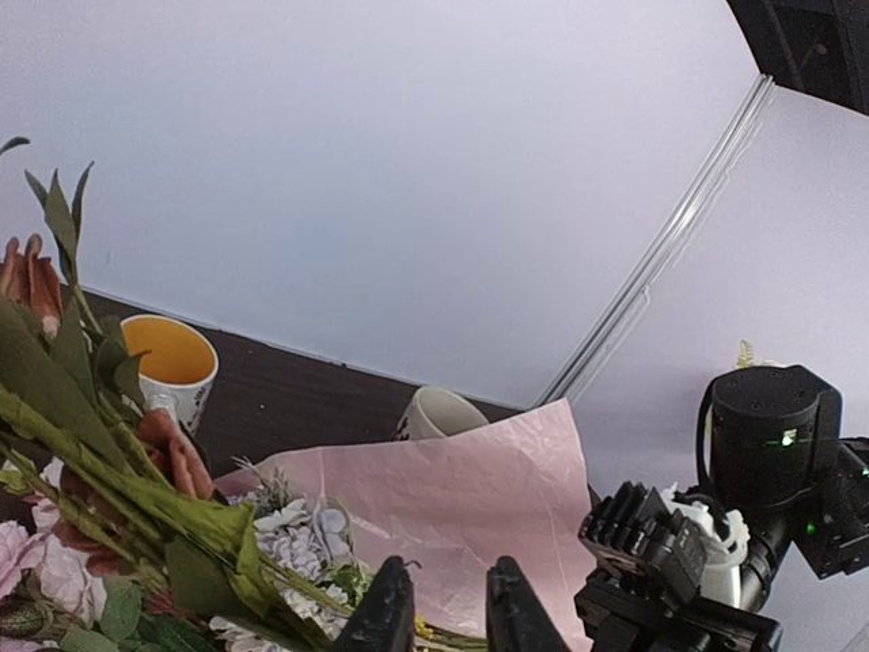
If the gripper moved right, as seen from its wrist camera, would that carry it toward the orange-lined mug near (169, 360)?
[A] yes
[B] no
B
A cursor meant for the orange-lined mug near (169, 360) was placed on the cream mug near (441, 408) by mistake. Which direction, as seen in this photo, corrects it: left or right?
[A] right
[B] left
B
